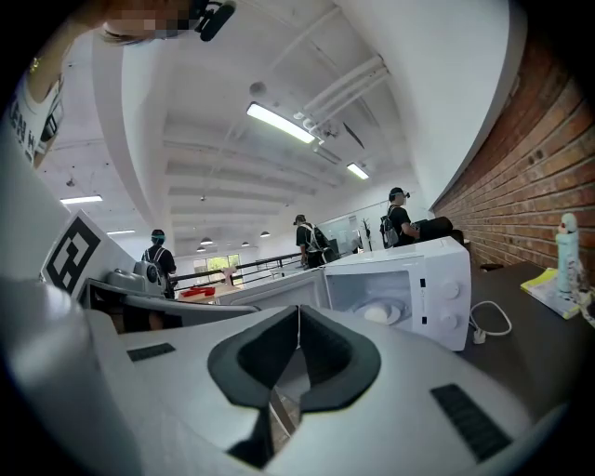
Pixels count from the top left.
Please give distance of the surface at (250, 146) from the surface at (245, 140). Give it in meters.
0.19 m
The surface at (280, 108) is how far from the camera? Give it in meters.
1.64 m
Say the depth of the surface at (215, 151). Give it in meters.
2.36 m
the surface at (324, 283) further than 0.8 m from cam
no
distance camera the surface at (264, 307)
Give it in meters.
0.38 m
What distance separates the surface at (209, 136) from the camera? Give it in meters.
2.02 m
